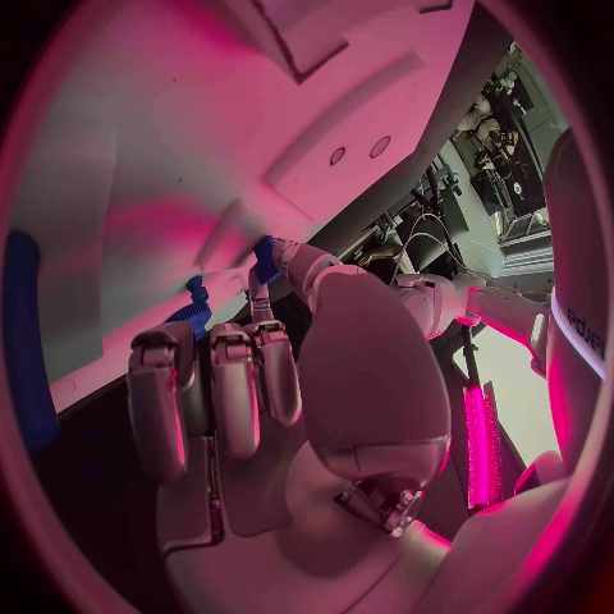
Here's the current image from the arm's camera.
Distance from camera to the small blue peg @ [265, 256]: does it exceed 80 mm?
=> yes
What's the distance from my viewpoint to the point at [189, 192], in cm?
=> 6.1 cm
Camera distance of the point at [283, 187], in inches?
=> 3.7 in
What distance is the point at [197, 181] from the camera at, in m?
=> 0.059 m
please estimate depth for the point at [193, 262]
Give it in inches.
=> 4.1 in
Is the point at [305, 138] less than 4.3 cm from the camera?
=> no
